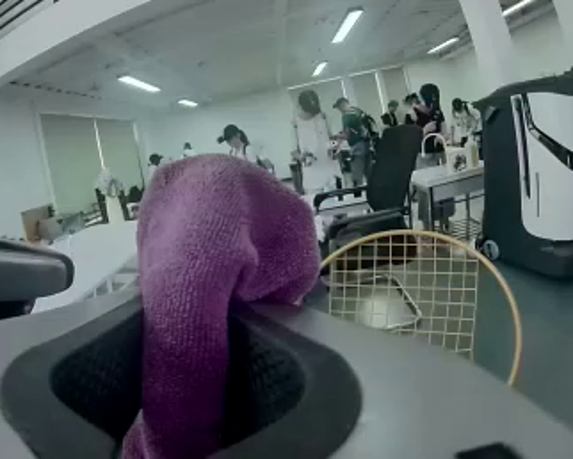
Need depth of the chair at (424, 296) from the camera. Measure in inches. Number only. 67.5
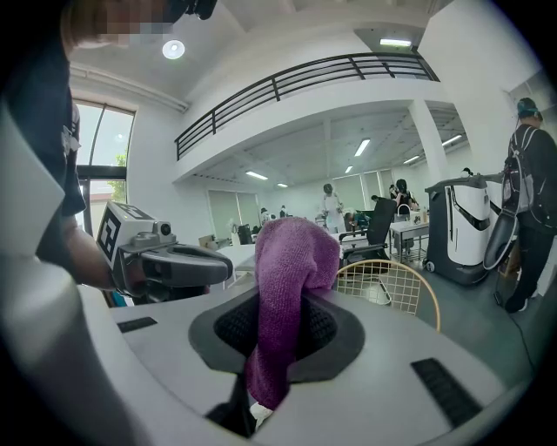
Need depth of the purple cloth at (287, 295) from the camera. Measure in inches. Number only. 3.1
